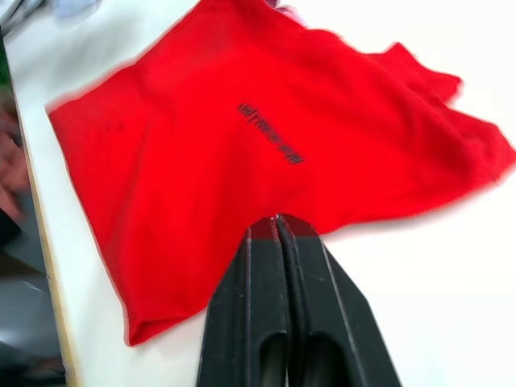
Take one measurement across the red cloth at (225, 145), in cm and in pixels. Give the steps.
Actual span ≈ 22.0 cm
Edge pixels: (85, 210), (414, 60)
Span in the image = √((414 − 85)² + (210 − 60)²) = 362 px
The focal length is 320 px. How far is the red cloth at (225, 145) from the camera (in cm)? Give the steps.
Depth = focal length × actual span ÷ span in the image = 320 × 22.0 ÷ 362 = 19.4 cm
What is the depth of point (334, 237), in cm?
13.7
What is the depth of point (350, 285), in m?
0.07
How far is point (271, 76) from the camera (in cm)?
20.7
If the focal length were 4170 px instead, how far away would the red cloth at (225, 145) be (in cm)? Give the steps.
Depth = focal length × actual span ÷ span in the image = 4170 × 22.0 ÷ 362 = 253.4 cm
